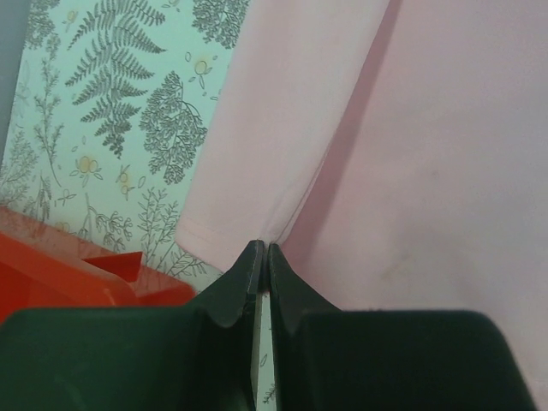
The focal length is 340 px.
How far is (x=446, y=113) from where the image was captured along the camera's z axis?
0.160 meters

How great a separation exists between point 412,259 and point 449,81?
3.45 inches

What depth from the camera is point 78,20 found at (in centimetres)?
26.7

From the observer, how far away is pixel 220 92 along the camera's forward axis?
0.211 metres

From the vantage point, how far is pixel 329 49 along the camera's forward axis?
6.65 inches

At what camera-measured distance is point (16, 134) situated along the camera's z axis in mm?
296

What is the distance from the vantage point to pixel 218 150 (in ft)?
0.663

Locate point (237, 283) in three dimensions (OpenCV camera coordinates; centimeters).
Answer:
(-0.8, 2.1, 9.4)

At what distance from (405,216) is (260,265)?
0.089 metres

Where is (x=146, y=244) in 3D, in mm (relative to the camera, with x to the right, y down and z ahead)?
(-83, 25, 232)

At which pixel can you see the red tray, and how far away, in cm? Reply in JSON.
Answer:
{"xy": [51, 277], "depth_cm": 15.3}

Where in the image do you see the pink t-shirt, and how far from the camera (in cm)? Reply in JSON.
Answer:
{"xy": [445, 171], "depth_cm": 15.9}

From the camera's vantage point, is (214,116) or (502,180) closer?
(502,180)

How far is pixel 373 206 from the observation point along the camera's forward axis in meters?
0.172

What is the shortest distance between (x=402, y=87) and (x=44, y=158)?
0.280 meters

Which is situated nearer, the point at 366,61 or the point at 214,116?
the point at 366,61

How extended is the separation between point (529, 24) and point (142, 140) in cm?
22.5

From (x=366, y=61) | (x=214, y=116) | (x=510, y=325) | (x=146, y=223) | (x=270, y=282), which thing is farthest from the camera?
(x=146, y=223)

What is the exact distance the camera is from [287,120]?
179mm
